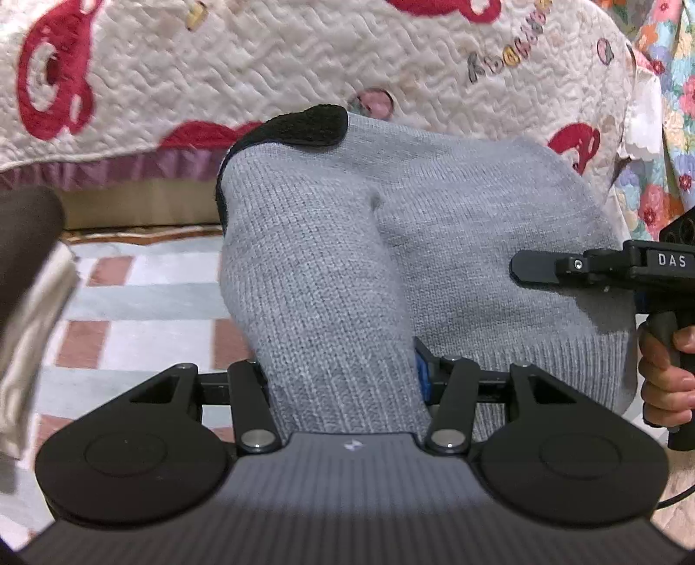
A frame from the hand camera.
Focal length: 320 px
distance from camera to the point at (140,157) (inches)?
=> Approx. 15.2 inches.
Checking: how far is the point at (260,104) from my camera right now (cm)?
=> Approx. 39.0 centimeters.
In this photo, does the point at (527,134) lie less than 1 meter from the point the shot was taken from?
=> Yes.
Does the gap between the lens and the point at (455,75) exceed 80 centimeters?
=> No.
